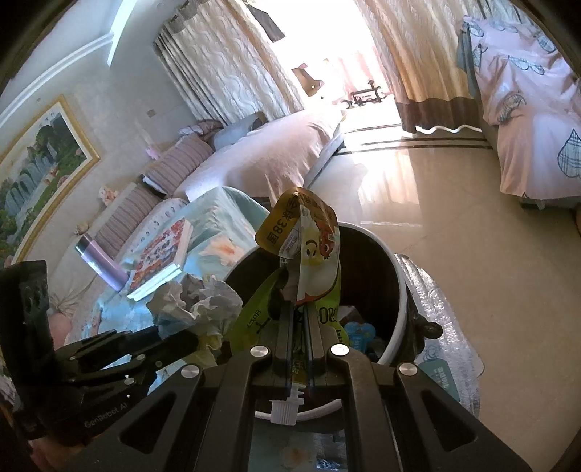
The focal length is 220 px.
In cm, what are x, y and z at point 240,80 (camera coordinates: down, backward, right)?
(-159.6, -162.6, -51.0)

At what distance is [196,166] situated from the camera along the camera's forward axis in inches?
74.48

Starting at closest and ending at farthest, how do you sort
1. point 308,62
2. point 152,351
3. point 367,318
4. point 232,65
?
point 152,351
point 367,318
point 232,65
point 308,62

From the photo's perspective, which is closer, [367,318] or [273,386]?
[273,386]

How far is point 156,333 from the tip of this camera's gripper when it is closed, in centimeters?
11.6

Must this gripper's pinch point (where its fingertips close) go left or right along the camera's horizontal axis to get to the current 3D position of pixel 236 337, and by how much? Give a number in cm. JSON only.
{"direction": "left", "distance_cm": 3.3}

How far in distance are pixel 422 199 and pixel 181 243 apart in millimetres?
957

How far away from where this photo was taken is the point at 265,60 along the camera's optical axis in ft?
4.516

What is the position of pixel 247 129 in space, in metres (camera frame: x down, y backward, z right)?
(-1.094, -1.805, -0.430)

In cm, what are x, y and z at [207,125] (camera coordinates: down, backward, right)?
(-136.5, -207.8, -96.2)

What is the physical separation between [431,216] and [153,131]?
2.683 metres

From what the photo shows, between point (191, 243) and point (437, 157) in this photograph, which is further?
point (437, 157)

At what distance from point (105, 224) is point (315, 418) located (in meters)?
2.212

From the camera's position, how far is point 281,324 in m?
0.090

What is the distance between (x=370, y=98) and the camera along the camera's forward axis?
92.22 inches

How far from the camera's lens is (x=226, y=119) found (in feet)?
6.903

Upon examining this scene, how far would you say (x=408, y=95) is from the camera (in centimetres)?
113.9

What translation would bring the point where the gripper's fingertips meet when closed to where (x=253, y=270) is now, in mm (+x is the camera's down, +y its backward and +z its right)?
(-11, -129, -49)

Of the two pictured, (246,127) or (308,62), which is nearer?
(246,127)

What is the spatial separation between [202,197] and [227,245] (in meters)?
0.329

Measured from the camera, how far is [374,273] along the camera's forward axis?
0.694 ft

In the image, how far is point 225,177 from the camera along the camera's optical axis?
3.871 ft

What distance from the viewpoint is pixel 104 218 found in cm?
150.8

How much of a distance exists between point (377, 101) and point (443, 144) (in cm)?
172.4

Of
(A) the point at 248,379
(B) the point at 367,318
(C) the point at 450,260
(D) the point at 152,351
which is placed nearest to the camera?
(A) the point at 248,379

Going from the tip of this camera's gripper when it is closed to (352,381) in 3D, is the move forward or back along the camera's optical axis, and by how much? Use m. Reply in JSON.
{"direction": "back", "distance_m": 0.070}

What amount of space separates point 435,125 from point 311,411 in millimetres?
1798
